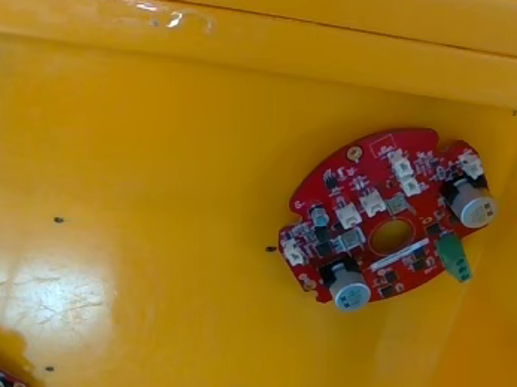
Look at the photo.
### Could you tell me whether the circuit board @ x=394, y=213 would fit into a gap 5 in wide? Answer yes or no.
yes

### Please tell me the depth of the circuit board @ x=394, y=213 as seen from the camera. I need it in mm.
It's roughly 249 mm from the lens.

